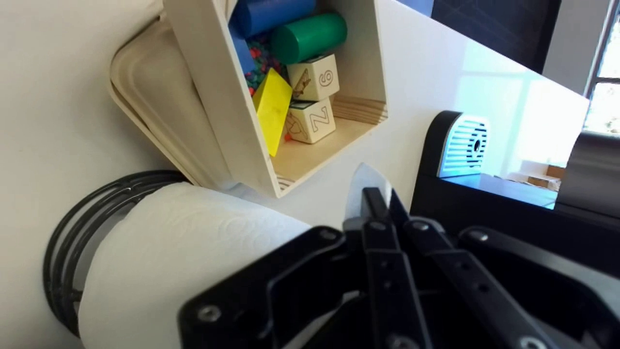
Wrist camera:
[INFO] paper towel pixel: 358,193
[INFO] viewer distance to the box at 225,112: 23.6cm.
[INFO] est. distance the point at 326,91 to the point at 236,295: 22.7cm.
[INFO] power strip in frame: No.
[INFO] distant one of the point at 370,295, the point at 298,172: The point at 298,172.
